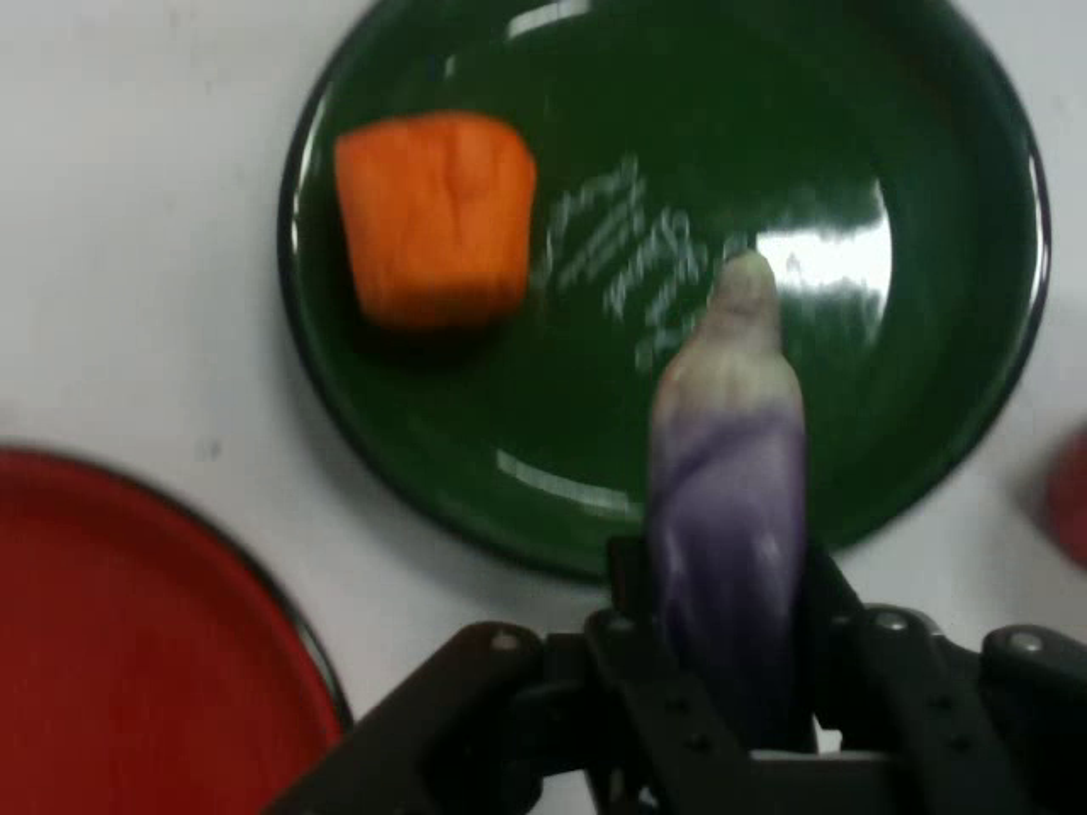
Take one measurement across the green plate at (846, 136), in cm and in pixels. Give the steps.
Physical size ≈ 21.4 cm
Edge pixels: (284, 287), (1043, 287)
Size in pixels = 1043 - 284 = 759 px
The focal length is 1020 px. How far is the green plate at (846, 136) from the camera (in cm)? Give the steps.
Distance = focal length · physical size / size in pixels = 1020 · 21.4 / 759 = 28.8 cm
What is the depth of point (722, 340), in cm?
16.2
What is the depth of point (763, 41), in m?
0.323
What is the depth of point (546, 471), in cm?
30.0
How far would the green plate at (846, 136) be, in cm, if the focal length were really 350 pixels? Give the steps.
Distance = focal length · physical size / size in pixels = 350 · 21.4 / 759 = 9.9 cm
